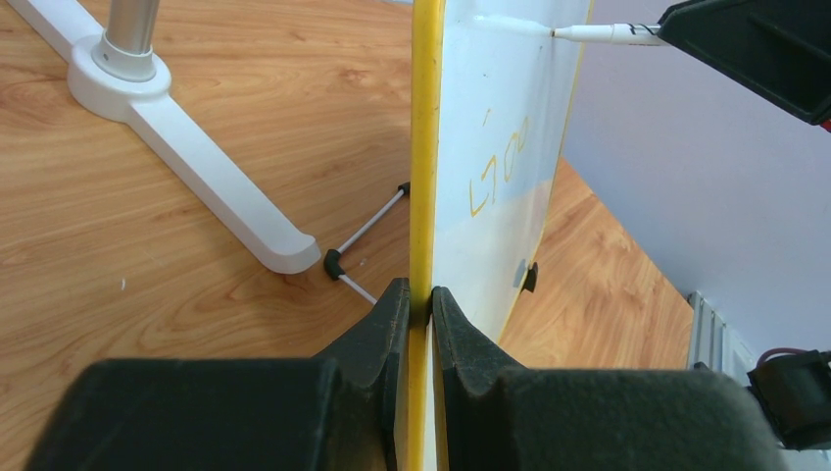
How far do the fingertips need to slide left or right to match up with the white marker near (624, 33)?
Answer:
Roughly 10.1cm right for the white marker near (624, 33).
